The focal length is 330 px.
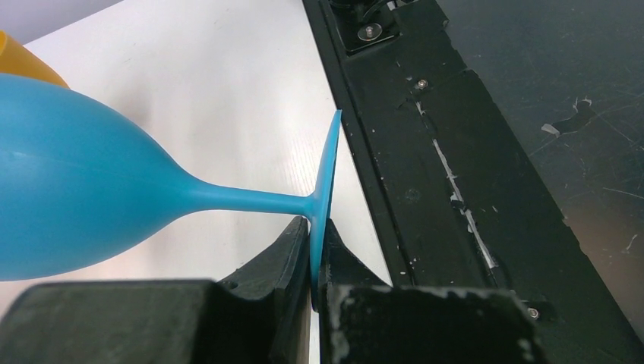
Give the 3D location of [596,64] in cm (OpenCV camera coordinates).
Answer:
(26.9, -12.1, 32.5)

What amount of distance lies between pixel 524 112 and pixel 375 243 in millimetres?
197

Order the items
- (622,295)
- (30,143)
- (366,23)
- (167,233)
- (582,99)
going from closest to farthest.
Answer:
(30,143) < (622,295) < (582,99) < (167,233) < (366,23)

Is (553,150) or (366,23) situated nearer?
(553,150)

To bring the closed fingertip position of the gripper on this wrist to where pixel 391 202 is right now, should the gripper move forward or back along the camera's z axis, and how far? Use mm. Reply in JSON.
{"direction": "forward", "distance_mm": 171}

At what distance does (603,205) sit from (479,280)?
0.396 feet

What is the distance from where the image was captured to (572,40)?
13.50 inches

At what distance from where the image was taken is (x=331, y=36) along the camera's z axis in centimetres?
43.9

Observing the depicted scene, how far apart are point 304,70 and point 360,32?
0.086 m

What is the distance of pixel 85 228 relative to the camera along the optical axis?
109mm

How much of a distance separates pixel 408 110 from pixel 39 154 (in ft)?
1.054

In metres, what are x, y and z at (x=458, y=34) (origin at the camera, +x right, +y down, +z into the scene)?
(0.155, -0.178, 0.384)

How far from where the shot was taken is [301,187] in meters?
0.352

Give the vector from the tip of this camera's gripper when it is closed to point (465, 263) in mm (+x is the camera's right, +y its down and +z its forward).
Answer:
(123, 50, 130)

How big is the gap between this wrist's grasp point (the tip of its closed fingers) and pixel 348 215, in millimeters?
179

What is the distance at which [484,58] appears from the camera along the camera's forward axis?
361 mm

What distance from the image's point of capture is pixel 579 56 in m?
0.333

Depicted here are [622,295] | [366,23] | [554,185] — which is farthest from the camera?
[366,23]

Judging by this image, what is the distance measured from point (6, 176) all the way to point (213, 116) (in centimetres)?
35.2

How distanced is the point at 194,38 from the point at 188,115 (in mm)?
156

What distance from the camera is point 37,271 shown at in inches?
4.49

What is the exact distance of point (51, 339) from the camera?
0.100 ft

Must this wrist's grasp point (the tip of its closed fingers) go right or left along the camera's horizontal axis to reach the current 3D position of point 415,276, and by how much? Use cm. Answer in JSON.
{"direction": "right", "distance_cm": 8.2}

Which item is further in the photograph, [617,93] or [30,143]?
[617,93]

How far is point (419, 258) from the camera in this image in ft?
0.957

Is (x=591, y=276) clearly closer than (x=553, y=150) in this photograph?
Yes

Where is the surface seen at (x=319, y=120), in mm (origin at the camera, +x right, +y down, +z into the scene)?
(-8, -77, 385)
